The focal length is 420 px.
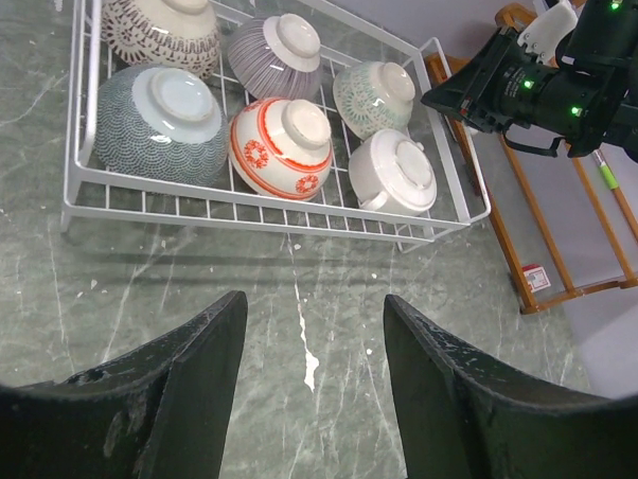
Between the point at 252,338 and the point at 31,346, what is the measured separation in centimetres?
17.4

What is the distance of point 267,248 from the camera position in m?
0.434

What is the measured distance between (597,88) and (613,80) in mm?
12

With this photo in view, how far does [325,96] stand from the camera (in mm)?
579

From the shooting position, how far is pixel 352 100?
49.9 cm

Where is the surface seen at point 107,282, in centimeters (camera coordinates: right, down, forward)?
(-17.0, 3.5, 33.1)

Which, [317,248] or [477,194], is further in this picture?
[477,194]

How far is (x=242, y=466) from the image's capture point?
0.340 metres

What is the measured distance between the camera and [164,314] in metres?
0.348

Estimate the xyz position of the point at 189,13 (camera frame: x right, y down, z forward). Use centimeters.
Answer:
(-11.4, -19.9, 36.4)

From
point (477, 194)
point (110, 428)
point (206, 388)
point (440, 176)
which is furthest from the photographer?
point (477, 194)

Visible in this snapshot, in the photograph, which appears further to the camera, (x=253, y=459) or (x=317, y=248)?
(x=317, y=248)

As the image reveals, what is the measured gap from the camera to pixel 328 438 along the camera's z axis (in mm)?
395

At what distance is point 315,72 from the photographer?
1.475 ft

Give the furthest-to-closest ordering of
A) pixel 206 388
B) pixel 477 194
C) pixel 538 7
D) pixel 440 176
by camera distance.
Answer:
pixel 477 194
pixel 440 176
pixel 538 7
pixel 206 388

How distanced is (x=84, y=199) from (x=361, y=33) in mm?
549

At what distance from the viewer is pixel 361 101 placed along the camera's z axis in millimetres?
498

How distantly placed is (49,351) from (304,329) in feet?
0.731

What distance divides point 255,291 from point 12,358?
0.652 ft

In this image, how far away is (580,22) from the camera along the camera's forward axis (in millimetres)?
364

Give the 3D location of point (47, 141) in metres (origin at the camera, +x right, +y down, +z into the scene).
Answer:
(-0.227, -0.082, 0.342)

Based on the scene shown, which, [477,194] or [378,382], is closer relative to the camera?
[378,382]

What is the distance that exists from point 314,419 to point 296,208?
0.202 meters
